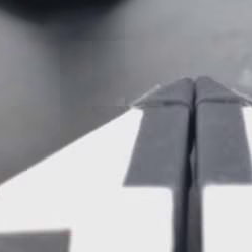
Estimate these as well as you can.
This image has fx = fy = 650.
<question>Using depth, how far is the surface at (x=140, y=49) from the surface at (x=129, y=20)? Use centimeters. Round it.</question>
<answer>5 cm</answer>
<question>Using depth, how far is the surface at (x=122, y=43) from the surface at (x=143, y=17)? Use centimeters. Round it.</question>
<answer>4 cm</answer>
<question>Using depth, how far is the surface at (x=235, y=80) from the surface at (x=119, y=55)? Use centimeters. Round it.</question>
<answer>11 cm</answer>
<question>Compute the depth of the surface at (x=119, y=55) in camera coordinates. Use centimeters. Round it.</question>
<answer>60 cm</answer>
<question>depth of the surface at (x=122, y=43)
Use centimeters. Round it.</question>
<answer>62 cm</answer>
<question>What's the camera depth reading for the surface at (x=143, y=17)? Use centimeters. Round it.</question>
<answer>64 cm</answer>
